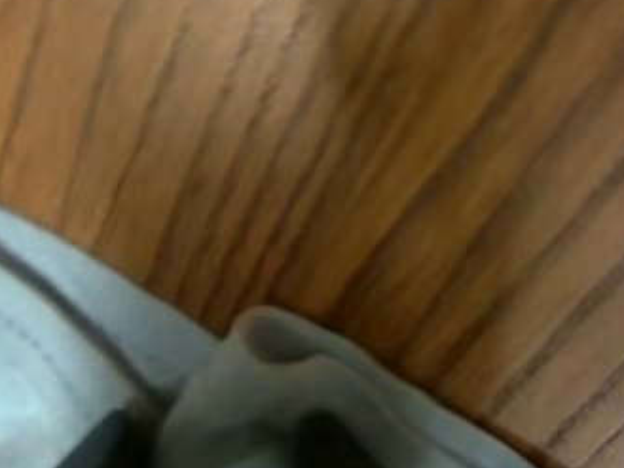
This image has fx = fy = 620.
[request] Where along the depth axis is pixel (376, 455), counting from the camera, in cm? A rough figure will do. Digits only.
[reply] 9
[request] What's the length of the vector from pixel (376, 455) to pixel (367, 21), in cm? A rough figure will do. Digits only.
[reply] 6
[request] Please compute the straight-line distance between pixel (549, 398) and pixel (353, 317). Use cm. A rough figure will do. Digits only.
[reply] 3
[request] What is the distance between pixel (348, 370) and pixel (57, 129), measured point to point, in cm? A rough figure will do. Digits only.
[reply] 6
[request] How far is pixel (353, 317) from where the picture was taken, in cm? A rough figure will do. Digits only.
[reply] 9
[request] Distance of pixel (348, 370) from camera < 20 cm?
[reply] yes
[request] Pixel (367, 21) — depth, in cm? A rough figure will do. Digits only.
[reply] 8
